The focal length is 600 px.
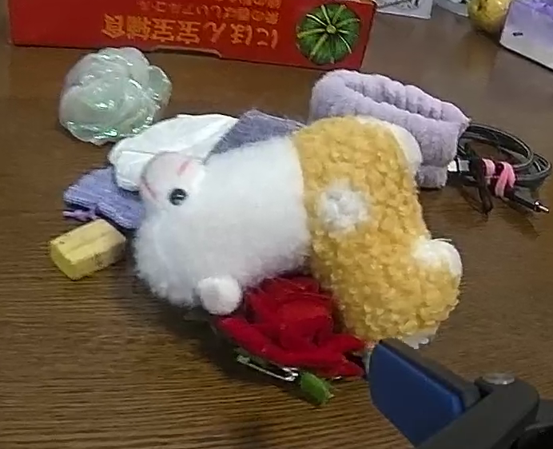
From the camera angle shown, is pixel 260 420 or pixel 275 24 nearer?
pixel 260 420

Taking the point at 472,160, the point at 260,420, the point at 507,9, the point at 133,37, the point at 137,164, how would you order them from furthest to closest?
the point at 507,9 → the point at 133,37 → the point at 472,160 → the point at 137,164 → the point at 260,420

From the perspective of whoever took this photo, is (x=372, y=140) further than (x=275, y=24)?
No

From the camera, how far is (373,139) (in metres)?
0.227

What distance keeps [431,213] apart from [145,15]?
294 mm

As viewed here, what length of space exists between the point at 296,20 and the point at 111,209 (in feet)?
0.944

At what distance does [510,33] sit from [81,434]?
29.14 inches

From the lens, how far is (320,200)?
223 millimetres

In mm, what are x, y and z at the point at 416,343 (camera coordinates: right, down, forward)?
(58, 48, 238)

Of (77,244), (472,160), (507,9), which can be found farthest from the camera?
(507,9)

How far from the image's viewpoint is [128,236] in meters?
0.293

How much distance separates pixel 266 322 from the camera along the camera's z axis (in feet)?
0.720

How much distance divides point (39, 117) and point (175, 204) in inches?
8.45

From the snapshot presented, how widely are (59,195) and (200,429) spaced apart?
16.4cm

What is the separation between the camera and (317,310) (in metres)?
0.225

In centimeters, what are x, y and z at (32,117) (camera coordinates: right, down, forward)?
(-16.6, -7.3, 38.0)

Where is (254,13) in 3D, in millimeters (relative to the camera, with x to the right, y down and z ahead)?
(-16, -181, 494)

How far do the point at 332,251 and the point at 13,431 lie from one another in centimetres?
13.6

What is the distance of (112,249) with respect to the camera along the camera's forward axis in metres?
0.271

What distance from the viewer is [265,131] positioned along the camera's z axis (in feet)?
0.785

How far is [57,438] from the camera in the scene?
195mm

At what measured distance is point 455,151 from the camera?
369mm

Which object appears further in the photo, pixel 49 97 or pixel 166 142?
pixel 49 97
